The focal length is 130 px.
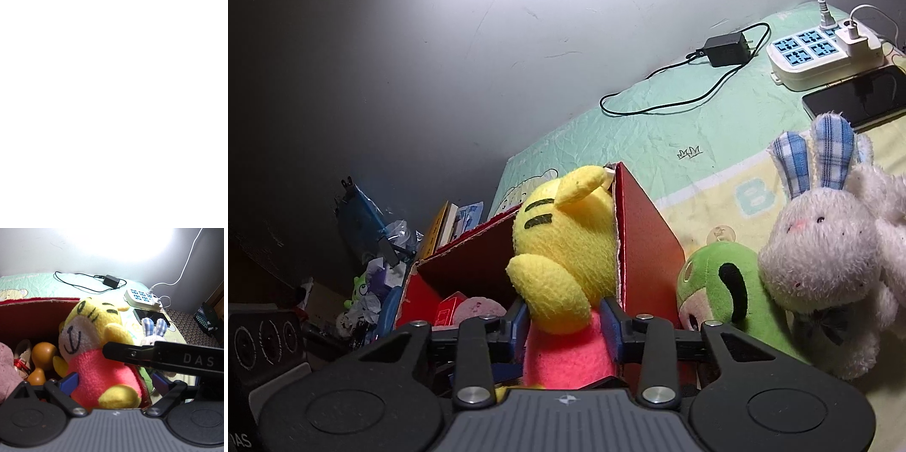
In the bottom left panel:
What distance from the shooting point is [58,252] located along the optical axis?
0.400 m

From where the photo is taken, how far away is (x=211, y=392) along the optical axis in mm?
65

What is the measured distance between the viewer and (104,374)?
0.130 m

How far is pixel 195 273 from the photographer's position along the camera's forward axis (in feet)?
2.308

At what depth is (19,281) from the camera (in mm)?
363

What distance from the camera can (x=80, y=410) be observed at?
0.201ft

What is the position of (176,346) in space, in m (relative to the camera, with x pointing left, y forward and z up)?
(-0.040, 0.072, -0.004)

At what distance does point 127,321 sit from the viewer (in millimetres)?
422

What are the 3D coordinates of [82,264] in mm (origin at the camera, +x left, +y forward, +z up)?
(133, 486, 335)

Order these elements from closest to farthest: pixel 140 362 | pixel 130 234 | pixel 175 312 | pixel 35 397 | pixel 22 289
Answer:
pixel 35 397
pixel 140 362
pixel 22 289
pixel 130 234
pixel 175 312

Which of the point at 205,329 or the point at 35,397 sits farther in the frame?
the point at 205,329

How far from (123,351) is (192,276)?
96.8 cm

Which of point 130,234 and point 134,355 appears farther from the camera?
point 130,234

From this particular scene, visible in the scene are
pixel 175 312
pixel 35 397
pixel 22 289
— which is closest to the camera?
pixel 35 397

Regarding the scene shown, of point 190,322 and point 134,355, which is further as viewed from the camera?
point 190,322

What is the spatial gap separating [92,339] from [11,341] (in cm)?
19.0

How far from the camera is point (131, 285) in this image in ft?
1.967

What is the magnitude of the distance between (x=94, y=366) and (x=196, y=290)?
1.151 meters

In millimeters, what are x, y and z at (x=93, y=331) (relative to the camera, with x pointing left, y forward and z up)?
(21, 143, 10)

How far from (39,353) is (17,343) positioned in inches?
2.75

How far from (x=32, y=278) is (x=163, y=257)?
2.141 ft

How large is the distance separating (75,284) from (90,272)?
0.133 m

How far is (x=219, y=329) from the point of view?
3.451 feet
